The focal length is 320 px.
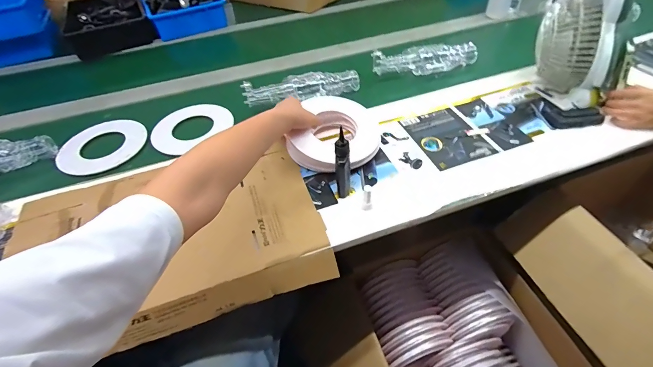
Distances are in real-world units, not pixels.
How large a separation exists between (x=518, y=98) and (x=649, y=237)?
1.901 feet

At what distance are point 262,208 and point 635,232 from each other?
1076 mm

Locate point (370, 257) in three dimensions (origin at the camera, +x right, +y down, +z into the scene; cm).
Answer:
(12.5, 20.9, 90.3)

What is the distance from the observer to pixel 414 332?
0.789m

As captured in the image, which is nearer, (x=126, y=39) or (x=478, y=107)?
(x=478, y=107)

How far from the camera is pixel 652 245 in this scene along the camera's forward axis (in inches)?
35.61

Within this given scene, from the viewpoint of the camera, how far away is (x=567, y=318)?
671 millimetres

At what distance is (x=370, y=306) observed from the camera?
861mm

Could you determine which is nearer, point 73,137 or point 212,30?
point 73,137

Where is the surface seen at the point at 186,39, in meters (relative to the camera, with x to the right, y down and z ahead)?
(-0.524, -0.539, 1.196)

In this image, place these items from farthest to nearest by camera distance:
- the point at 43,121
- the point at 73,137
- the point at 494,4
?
the point at 494,4 > the point at 43,121 > the point at 73,137

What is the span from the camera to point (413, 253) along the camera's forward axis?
92.5cm

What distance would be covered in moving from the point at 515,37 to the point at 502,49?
82mm

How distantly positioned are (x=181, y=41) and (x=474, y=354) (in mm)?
1386

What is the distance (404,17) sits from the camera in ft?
4.512

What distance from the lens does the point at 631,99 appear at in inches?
26.19

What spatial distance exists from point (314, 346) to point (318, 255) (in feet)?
1.426

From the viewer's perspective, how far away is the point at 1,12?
966mm

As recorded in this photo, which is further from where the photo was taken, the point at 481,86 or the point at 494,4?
the point at 494,4

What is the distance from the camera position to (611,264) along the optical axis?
648 millimetres

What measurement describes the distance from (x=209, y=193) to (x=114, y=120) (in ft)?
2.064

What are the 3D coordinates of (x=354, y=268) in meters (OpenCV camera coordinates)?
(0.080, 0.240, 0.898)

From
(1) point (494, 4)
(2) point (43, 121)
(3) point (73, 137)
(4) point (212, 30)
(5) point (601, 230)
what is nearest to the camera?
(5) point (601, 230)
